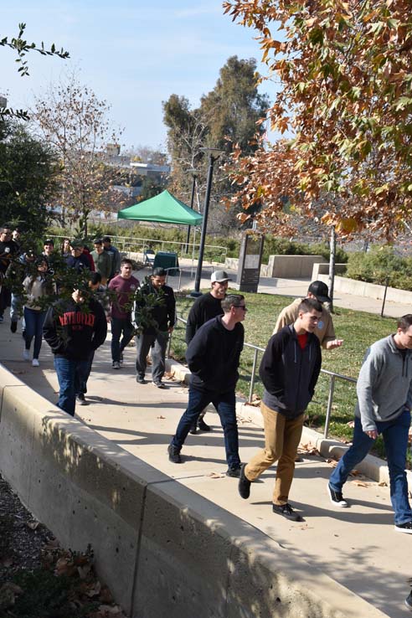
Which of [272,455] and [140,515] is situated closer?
[140,515]

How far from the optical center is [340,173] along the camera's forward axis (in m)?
9.48

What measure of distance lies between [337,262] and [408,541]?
29120 millimetres

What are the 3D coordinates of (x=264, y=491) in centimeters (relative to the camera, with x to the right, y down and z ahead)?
(55, 172, 698)

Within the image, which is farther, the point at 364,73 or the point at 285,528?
the point at 364,73

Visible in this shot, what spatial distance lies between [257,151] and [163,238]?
27.7m

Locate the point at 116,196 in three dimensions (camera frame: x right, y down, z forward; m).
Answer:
(-5.27, -6.65, 43.53)

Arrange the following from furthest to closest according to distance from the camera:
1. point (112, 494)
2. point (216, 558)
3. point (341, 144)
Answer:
point (341, 144) → point (112, 494) → point (216, 558)

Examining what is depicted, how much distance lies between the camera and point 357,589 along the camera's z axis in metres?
5.11

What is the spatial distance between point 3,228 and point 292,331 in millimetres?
8841

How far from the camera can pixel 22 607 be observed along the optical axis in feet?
15.0

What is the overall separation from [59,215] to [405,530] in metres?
20.7

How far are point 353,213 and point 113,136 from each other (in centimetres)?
2837

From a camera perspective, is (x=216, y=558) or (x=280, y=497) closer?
(x=216, y=558)

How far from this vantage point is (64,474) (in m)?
5.71

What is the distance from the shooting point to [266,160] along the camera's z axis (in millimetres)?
11859

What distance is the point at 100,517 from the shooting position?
516cm

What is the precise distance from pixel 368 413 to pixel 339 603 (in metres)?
2.97

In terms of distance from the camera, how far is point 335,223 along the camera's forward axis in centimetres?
968

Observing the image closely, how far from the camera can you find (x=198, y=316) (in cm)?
840

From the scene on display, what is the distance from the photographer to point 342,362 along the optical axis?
43.5 feet

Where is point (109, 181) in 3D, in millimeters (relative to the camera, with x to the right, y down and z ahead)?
(-5195, -6860, 39594)

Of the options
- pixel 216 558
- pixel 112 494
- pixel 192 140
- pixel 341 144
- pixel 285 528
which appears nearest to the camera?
pixel 216 558
